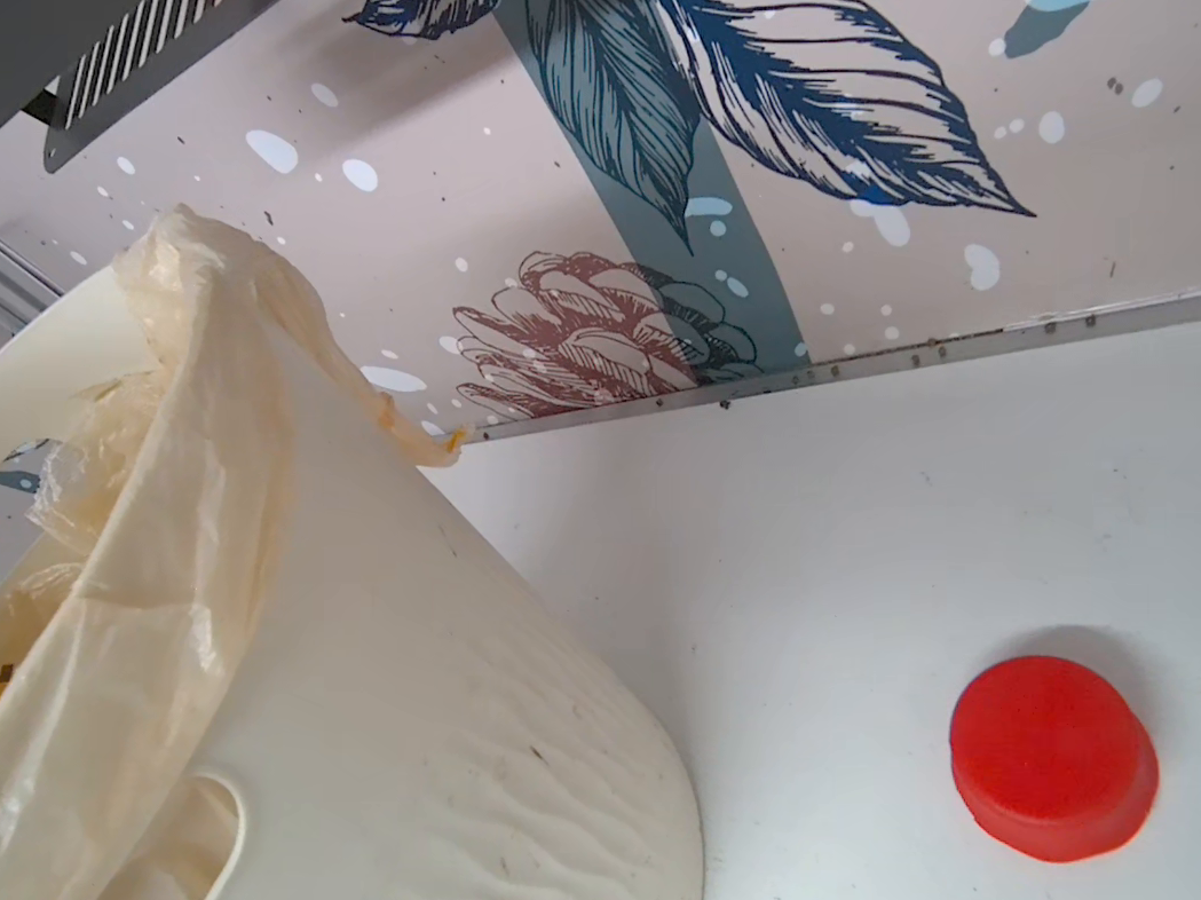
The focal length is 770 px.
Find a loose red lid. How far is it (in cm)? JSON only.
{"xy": [1052, 756], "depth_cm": 29.0}
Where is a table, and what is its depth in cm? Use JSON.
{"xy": [886, 566], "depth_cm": 39.7}
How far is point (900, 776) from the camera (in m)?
0.342
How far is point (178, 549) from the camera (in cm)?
15.0
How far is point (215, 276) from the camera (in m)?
0.195
